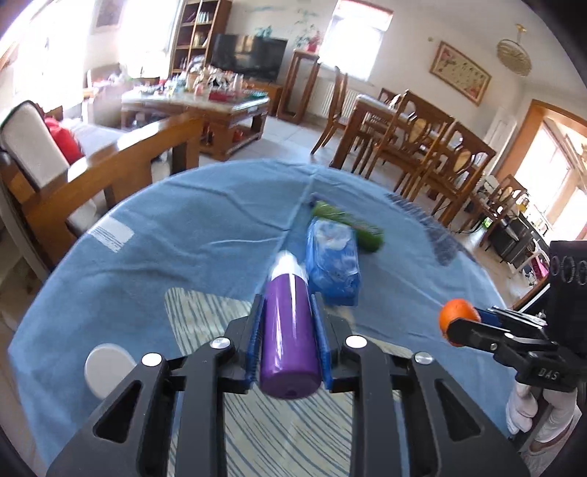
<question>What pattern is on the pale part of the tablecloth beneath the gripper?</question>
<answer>Rows of blue markings</answer>
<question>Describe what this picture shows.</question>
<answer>A gripper holds a purple bottle with a white top over a table covered in a blue cloth, with a blue item and a green item further back and wooden chairs and another table in the room behind.</answer>
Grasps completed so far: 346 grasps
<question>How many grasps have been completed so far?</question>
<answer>346 grasps have been completed so far.</answer>
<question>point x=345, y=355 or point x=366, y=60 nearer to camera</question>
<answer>Point x=345, y=355</answer>
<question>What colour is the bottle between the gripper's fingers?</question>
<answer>The bottle is purple.</answer>
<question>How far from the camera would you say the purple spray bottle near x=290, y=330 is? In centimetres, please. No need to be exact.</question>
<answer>9 cm</answer>
